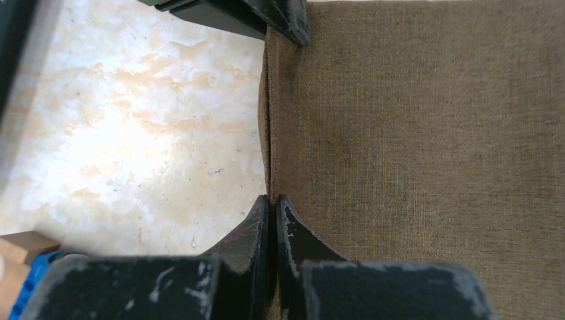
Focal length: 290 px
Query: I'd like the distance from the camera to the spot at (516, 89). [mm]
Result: 186 mm.
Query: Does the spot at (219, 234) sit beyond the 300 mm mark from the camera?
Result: No.
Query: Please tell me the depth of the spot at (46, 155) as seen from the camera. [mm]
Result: 210 mm.
